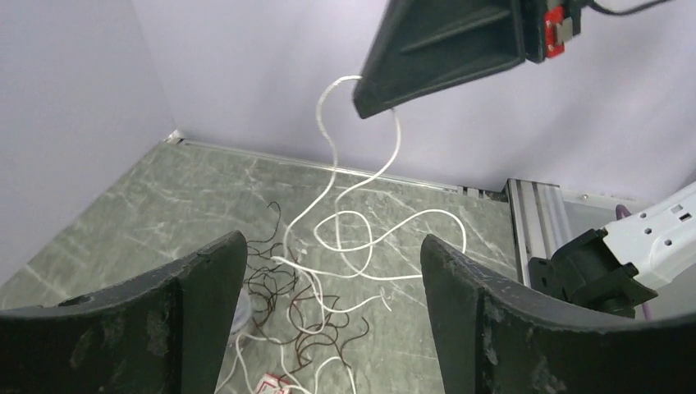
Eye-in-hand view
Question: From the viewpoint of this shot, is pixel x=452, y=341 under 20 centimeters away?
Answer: Yes.

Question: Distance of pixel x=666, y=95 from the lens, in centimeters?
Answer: 51.8 centimeters.

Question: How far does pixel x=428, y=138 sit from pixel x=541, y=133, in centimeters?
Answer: 18.8 centimeters.

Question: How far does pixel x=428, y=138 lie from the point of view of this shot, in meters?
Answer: 0.655 meters.

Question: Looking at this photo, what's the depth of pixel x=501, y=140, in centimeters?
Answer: 62.6 centimeters.

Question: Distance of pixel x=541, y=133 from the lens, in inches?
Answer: 23.6 inches.

